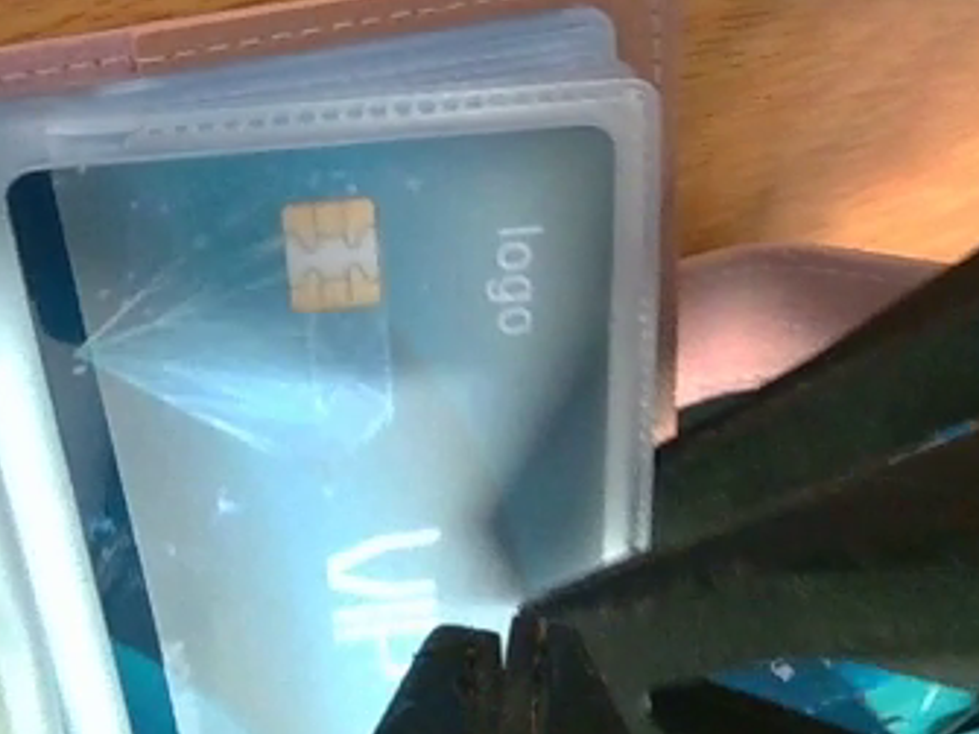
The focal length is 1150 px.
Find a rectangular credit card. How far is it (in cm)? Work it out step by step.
Pixel: (331, 361)
Edge pixels: (79, 506), (604, 445)
Size in pixels = √((604 − 79)² + (506 − 445)²) = 529 px
Actual size ≈ 5.4 cm
Depth = focal length × actual size ÷ size in pixels = 1150 × 5.4 ÷ 529 = 11.7 cm
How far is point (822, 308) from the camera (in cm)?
14.8
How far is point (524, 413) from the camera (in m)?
0.119
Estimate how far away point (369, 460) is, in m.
0.117
